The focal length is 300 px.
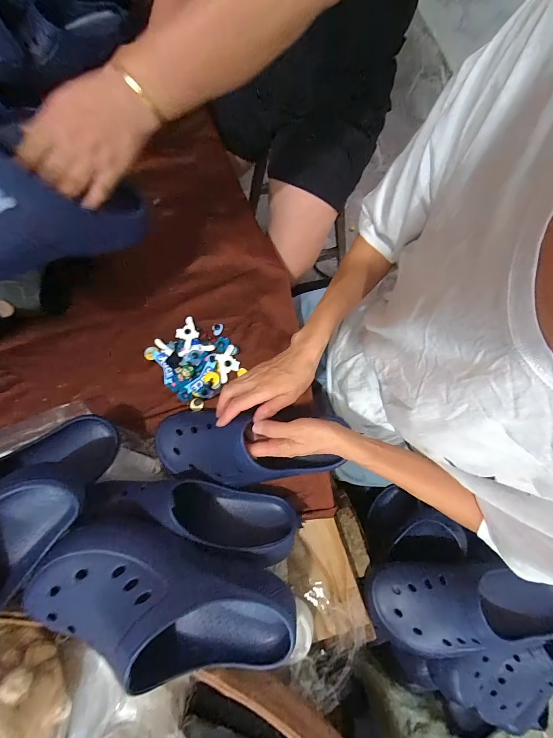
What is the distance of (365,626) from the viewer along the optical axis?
1.411 feet

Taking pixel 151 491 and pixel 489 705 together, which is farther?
pixel 489 705

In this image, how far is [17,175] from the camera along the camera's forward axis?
272 mm

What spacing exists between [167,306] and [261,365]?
25.1 centimetres

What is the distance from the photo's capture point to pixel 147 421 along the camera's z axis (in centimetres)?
50.1

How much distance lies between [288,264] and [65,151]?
43.8cm

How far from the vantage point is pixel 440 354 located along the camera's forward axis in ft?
0.86

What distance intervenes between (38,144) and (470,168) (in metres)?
0.40

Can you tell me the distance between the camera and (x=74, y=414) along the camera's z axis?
1.511ft

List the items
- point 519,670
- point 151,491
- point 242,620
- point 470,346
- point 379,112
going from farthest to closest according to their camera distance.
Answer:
point 379,112 → point 519,670 → point 151,491 → point 242,620 → point 470,346

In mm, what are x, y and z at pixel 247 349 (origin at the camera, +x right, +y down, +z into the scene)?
(-50, -33, 513)

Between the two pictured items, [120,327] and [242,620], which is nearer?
[242,620]

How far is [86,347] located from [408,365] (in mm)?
529

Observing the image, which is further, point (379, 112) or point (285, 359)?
point (379, 112)

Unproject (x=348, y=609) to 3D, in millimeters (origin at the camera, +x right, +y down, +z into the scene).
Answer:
(102, 338, 423)

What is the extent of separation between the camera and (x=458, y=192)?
9.37 inches

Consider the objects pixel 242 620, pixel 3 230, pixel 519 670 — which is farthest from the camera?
pixel 519 670

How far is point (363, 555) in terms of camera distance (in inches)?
18.86

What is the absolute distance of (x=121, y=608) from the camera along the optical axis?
0.969 feet

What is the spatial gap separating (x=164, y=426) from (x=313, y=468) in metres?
0.23

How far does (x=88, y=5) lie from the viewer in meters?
0.61

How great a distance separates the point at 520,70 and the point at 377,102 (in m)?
0.57

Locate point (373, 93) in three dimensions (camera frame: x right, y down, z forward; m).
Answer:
(0.195, -0.554, 0.603)
